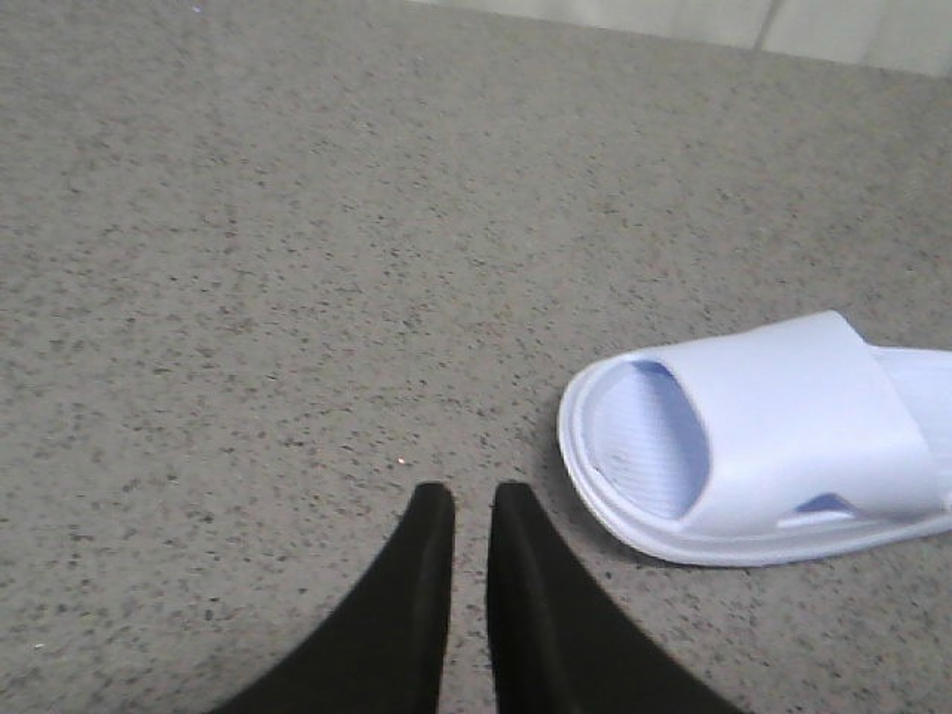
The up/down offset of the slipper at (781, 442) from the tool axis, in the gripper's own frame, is 5.9 centimetres down.
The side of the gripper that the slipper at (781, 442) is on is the right.
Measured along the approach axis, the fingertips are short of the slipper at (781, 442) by 13.4 centimetres.
